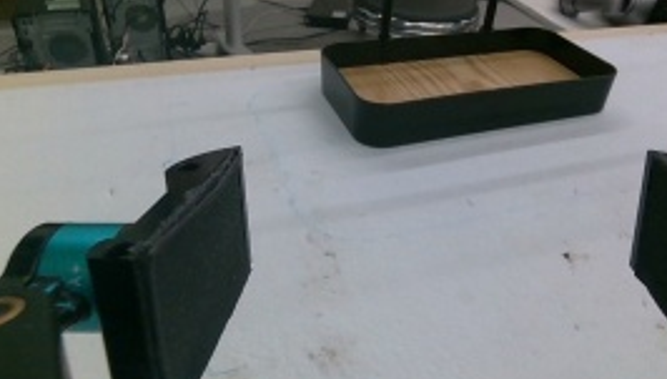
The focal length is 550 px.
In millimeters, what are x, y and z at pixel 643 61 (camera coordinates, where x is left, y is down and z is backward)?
(-282, -116, -464)

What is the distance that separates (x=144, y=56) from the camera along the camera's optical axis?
5.441ft

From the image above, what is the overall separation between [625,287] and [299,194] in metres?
0.17

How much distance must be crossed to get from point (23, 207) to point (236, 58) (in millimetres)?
209

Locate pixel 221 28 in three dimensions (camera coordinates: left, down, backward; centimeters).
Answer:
(41.6, -60.5, -206.4)

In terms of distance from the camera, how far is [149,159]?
0.32 metres

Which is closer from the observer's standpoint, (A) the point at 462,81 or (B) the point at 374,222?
(B) the point at 374,222

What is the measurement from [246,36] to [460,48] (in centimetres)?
191.1

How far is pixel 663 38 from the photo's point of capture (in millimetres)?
516

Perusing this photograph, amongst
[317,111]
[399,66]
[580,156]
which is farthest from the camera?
[399,66]

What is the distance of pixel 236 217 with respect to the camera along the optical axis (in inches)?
3.85

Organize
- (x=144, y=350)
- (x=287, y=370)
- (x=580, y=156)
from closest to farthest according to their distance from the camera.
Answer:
(x=144, y=350)
(x=287, y=370)
(x=580, y=156)

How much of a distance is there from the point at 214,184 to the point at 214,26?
2.18 m

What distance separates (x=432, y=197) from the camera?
0.30 m

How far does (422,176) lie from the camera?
1.029 ft

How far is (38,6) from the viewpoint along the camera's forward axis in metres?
1.36

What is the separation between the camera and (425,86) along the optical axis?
388 millimetres

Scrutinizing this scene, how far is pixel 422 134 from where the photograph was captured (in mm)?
339

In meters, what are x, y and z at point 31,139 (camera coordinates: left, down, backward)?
(0.177, -0.030, -0.337)

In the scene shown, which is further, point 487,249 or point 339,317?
point 487,249

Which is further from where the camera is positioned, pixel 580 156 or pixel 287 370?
pixel 580 156

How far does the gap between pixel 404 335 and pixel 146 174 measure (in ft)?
0.56

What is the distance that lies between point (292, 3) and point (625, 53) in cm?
225.3
